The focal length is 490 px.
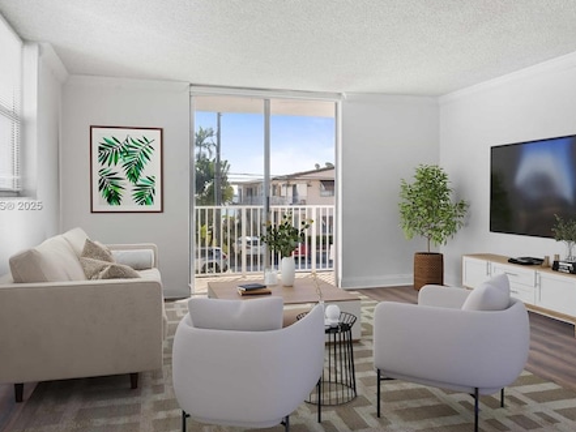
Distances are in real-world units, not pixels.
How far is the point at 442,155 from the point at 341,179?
1.49m

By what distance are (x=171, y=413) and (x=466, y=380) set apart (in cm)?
160

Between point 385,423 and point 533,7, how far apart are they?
3.00 m

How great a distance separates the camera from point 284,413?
2129 millimetres

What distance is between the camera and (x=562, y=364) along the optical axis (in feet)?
11.6

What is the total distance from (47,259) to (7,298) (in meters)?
0.34

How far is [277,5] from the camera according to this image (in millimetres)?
3471

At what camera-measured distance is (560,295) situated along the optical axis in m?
4.27

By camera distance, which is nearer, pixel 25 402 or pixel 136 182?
pixel 25 402

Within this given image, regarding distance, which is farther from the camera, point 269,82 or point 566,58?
point 269,82

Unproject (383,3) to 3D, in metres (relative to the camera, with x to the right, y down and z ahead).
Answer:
(0.67, -1.49, 3.40)

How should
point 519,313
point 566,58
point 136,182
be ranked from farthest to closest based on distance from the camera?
1. point 136,182
2. point 566,58
3. point 519,313

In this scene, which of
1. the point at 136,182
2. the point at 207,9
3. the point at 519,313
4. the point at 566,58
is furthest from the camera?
the point at 136,182

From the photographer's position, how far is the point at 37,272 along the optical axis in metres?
2.89

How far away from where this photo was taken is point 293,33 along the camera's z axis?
404cm

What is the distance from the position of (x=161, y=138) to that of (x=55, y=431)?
12.6ft

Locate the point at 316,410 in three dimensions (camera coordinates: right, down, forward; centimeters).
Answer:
(16, 110, 279)

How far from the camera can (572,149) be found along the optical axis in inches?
181

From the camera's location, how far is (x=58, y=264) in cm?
312

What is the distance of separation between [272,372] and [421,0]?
106 inches

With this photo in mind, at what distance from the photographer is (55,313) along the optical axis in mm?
2806

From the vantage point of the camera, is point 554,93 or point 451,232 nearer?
point 554,93

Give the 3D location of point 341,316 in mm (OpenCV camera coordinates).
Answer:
(354, 662, 3255)
